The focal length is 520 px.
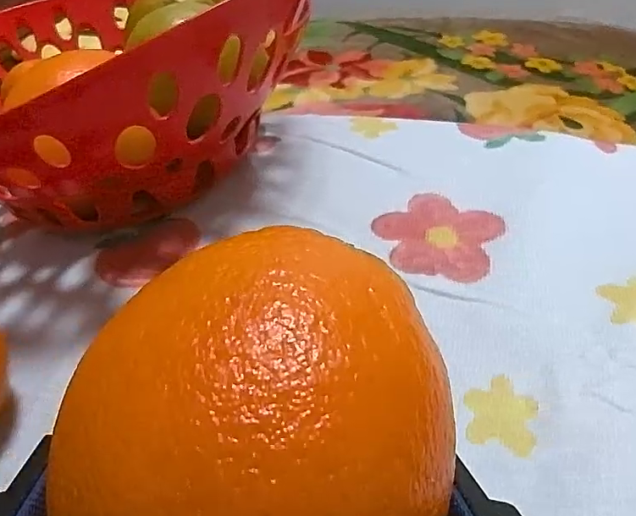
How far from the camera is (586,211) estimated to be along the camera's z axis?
210mm

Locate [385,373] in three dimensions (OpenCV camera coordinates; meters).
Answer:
(0.011, 0.018, 0.080)

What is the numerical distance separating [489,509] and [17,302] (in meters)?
0.21

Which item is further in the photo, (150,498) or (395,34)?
(395,34)

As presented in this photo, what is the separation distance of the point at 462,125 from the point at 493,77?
31.45 inches

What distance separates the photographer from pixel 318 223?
220mm

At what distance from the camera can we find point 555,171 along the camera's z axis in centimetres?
23.3

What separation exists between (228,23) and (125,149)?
57mm

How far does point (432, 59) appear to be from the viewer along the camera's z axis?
104.1 cm

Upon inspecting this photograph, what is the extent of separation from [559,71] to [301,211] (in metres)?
0.98

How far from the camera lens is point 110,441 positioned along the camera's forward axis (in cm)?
7.0

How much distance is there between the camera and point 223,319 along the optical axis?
78 millimetres

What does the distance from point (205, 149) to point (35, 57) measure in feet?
0.61

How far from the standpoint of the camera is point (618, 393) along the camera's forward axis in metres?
0.14

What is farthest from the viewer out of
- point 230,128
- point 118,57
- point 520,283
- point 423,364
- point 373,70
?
point 373,70

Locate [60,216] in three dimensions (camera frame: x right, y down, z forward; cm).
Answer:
(-11.2, -2.0, 20.9)

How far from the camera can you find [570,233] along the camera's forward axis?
0.656ft

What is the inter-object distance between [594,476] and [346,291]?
0.333ft

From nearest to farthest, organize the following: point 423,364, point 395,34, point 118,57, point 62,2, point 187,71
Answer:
point 423,364 < point 118,57 < point 187,71 < point 62,2 < point 395,34

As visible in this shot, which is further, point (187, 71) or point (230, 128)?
point (230, 128)

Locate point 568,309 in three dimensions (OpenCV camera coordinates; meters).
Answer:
(0.090, 0.016, 0.171)

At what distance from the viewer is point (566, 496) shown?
121mm
